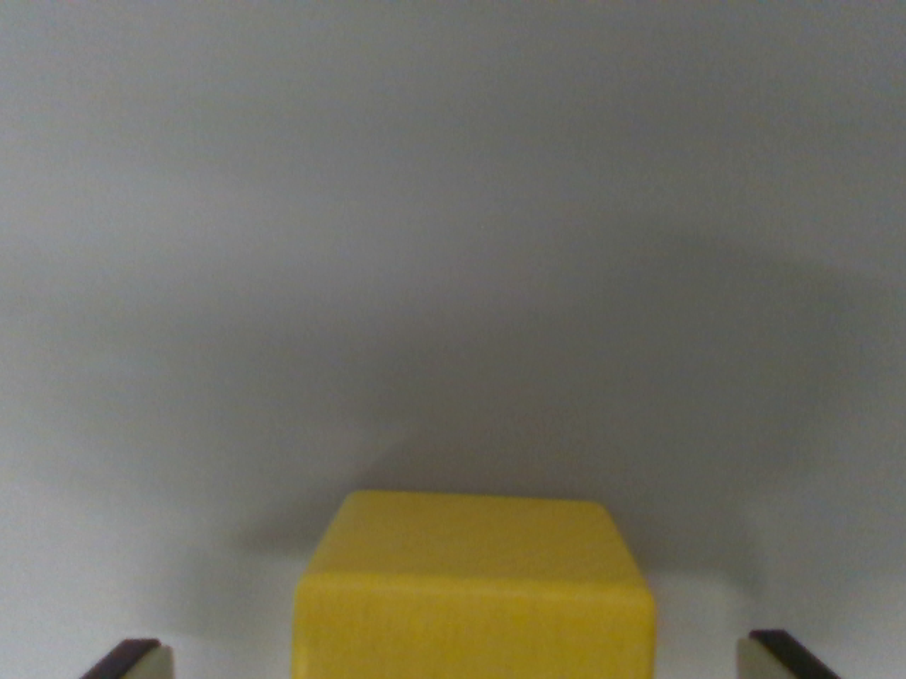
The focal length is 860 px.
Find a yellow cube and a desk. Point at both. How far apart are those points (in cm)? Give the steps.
Yellow cube: pixel (474, 587), depth ≈ 10.3 cm
Desk: pixel (453, 212), depth ≈ 13.9 cm
Offset across the image ≈ 5.0 cm
Depth offset = 13.9 - 10.3 = 3.6 cm
Distance = √(offset across the image² + depth offset²) = √(5.0² + 3.6²) = 6.2 cm
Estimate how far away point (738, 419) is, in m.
0.14
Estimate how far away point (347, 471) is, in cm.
14.4
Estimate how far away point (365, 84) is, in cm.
13.7
